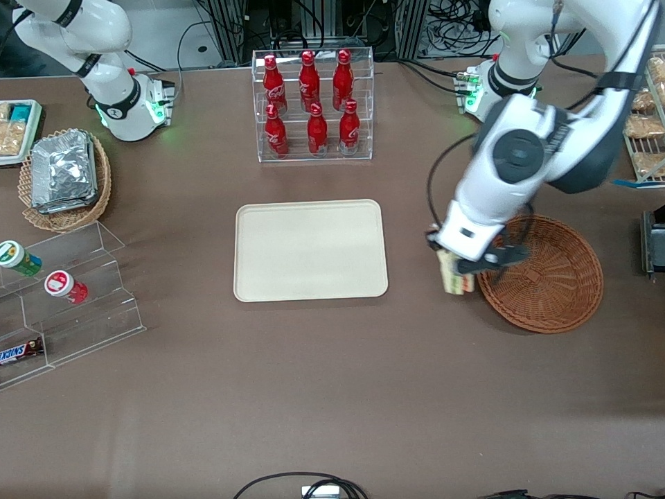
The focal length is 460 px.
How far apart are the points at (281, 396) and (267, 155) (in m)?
0.640
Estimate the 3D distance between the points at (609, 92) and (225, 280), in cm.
85.3
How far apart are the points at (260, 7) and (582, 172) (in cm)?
240.4
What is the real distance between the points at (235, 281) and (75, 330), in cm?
39.5
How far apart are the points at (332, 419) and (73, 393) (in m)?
0.588
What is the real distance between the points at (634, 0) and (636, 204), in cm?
76.6
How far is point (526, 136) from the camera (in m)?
0.544
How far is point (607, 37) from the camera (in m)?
0.603
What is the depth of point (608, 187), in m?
1.176
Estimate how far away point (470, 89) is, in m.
1.264
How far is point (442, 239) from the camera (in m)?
0.680
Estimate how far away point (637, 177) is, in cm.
117.4
